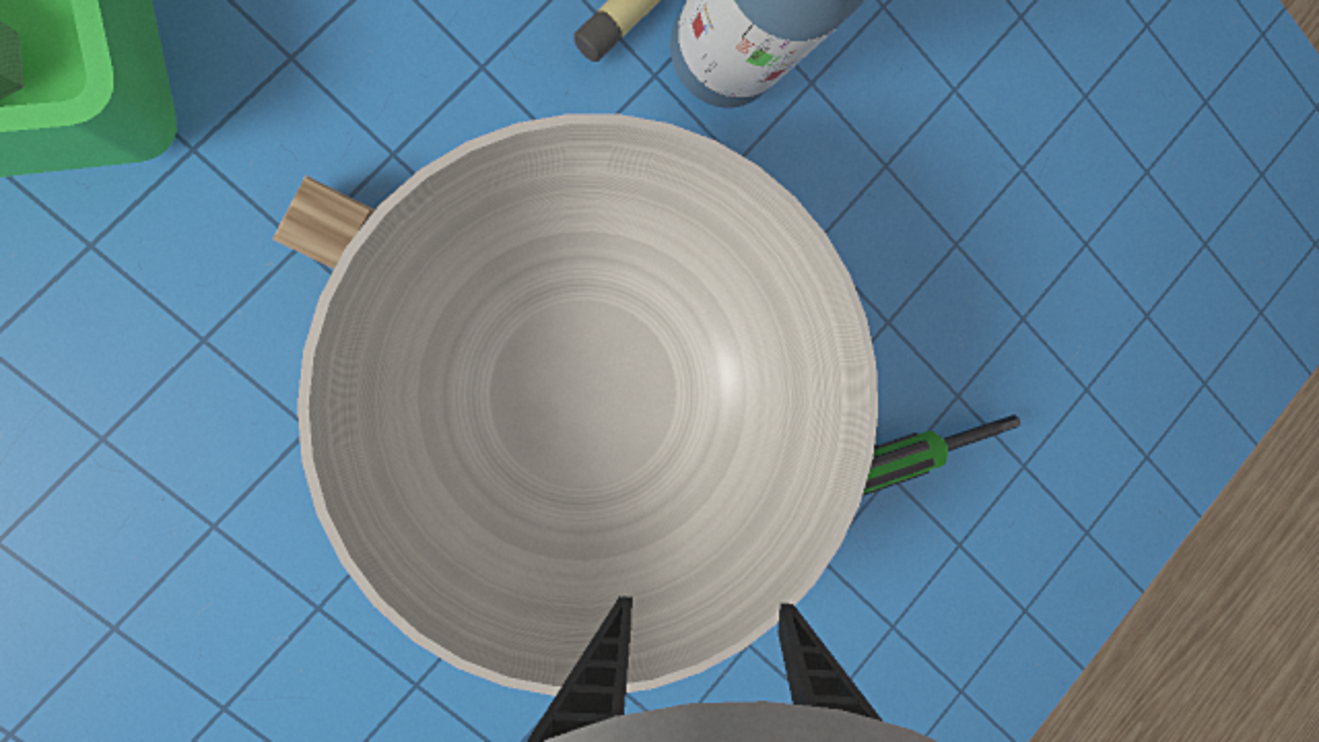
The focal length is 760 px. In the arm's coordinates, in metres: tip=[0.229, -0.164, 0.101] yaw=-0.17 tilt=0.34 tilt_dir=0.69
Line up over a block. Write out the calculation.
Block: pixel (320, 221)
Spot straight below the gripper: (584, 463)
Error right in the picture ≈ -0.099 m
Error up in the picture ≈ 0.087 m
Picture right, in the arm's axes = (cos(yaw), sin(yaw)) = (cos(-0.17), sin(-0.17)) = (0.986, -0.169)
Picture up, in the arm's axes = (-sin(yaw), cos(yaw)) = (0.169, 0.986)
Move = error right * picture right + error up * picture up = -0.099 * (0.986, -0.169) + 0.087 * (0.169, 0.986) = (-0.083, 0.103) m
Target = tip + move = (0.229, -0.164) + (-0.083, 0.103) = (0.146, -0.061) m
Distance to move = sqrt((-0.083)^2 + 0.103^2) = 0.132 m
Lined up already (within 0.02 m)? 0.132 >= 0.02, so no
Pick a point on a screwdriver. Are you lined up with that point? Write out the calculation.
Screwdriver: pixel (924, 452)
Spot straight below the gripper: (584, 463)
Error right in the picture ≈ 0.146 m
Error up in the picture ≈ 0.009 m
Picture right, in the arm's axes = (cos(yaw), sin(yaw)) = (cos(-0.17), sin(-0.17)) = (0.986, -0.169)
Picture up, in the arm's axes = (-sin(yaw), cos(yaw)) = (0.169, 0.986)
Move = error right * picture right + error up * picture up = 0.146 * (0.986, -0.169) + 0.009 * (0.169, 0.986) = (0.145, -0.016) m
Target = tip + move = (0.229, -0.164) + (0.145, -0.016) = (0.374, -0.180) m
Distance to move = sqrt(0.145^2 + (-0.016)^2) = 0.146 m
Lined up (within 0.02 m)? 0.146 >= 0.02, so no
